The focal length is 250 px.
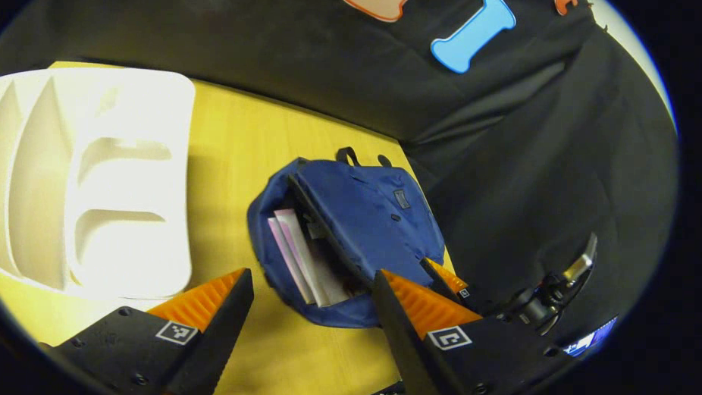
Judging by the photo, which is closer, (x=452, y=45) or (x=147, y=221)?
(x=147, y=221)

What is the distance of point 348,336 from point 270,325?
14.7 cm

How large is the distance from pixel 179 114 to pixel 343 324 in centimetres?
36.6

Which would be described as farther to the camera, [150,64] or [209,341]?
[150,64]

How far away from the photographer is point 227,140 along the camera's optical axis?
15.43 inches

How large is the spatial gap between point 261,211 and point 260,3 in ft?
1.217

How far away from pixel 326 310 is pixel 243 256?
15.1cm

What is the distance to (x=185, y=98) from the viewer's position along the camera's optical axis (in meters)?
0.176

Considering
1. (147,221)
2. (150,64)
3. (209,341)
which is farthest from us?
(150,64)

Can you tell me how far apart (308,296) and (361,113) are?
19.26 inches

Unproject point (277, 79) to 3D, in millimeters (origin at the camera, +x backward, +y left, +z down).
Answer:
(-432, 147, -277)

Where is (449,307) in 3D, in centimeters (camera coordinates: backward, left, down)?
(-10.3, -5.0, 6.2)

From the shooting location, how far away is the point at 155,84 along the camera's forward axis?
15.5cm

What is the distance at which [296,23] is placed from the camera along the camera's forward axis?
295 millimetres

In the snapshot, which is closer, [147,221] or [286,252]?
[147,221]

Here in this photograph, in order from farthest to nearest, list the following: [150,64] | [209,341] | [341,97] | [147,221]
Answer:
[341,97] > [150,64] > [147,221] > [209,341]

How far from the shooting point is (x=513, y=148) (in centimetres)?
59.5

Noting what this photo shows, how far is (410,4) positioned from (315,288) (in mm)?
546

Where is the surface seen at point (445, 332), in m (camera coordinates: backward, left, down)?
(-0.075, -0.038, 0.059)

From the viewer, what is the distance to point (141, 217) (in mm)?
135

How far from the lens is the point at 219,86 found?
1.414 feet

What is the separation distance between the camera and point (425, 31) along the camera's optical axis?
35.2 cm

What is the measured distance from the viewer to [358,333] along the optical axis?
38.1 cm
